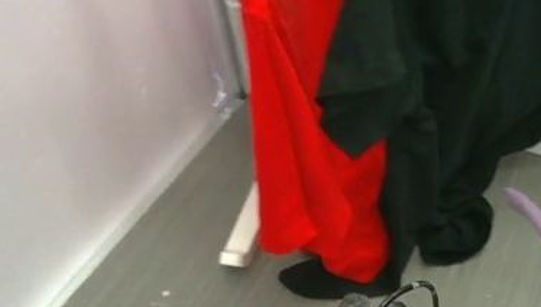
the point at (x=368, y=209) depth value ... 654 mm.
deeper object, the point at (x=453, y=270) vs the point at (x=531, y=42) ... The point at (x=453, y=270).
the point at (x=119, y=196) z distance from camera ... 865 mm.
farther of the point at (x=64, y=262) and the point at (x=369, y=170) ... The point at (x=64, y=262).
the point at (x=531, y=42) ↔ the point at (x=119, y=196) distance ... 549 mm.
